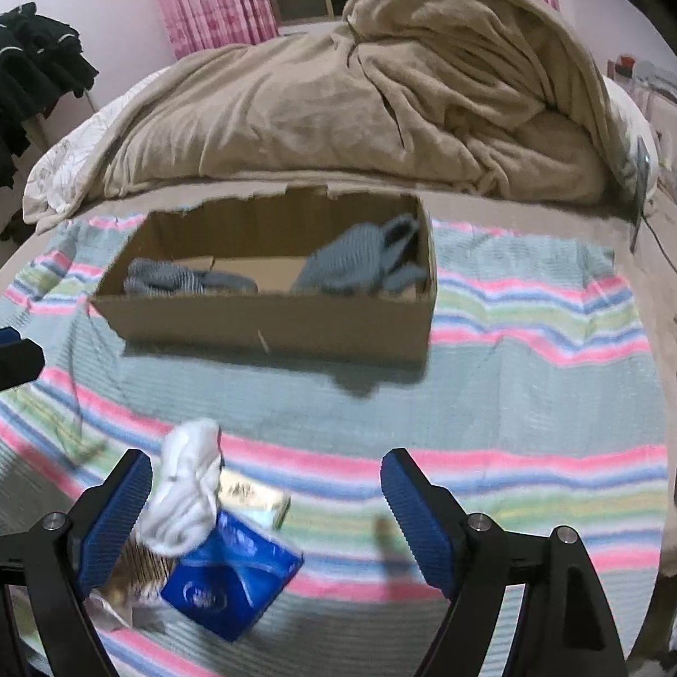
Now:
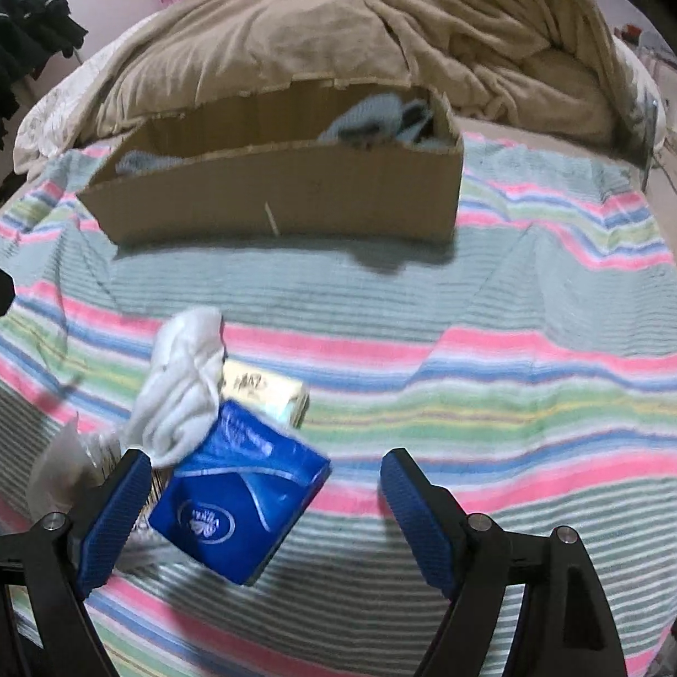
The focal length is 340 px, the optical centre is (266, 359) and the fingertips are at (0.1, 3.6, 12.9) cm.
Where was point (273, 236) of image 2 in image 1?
[264, 354]
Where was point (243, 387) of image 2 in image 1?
[236, 495]
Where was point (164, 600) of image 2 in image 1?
[168, 649]
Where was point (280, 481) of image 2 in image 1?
[263, 573]
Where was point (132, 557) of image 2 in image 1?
[143, 616]
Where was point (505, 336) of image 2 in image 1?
[460, 455]
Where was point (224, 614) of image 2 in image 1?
[216, 662]
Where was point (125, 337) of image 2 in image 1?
[135, 432]
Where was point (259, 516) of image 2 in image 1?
[246, 596]
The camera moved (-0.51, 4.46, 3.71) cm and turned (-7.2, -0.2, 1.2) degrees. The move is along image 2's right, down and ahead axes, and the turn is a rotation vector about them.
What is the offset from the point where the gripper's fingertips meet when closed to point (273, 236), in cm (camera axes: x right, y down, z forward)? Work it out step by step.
Same point in image 1: (264, 354)
Lens distortion: too large to triangulate
Depth ≈ 20.9 cm
Right of the camera ≈ 0.4 cm
Down from the camera ≈ -7.9 cm
Offset = (right, down, depth) − fingertips = (0.4, -7.9, 20.9) − (0.1, 3.6, 12.9) = (0.3, -11.5, 8.0) cm
Would closing now pinch that exact spot? no
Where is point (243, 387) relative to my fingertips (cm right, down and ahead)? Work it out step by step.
Same point in image 1: (236, 495)
Lens distortion: too large to triangulate
Depth ≈ 17.0 cm
Right of the camera = (x − centre x) × depth ÷ focal length = (243 − 266) × 17.0 ÷ 340 = -1.1 cm
Down from the camera = (y − centre y) × depth ÷ focal length = (387 − 359) × 17.0 ÷ 340 = 1.4 cm
Offset = (right, down, depth) − fingertips = (-1.1, 1.4, 17.0) − (0.1, 3.6, 12.9) = (-1.2, -2.2, 4.1) cm
Would closing now pinch that exact spot? no
